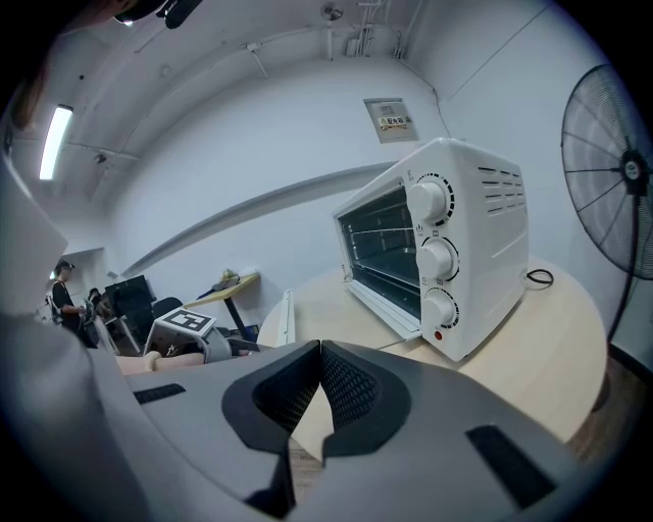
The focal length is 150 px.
range to point (454, 170) - 9 centimetres
measured depth of point (198, 293) - 164 centimetres
depth margin point (335, 204) over point (314, 161) - 20 centimetres
point (261, 338) depth (from camera) - 35 centimetres
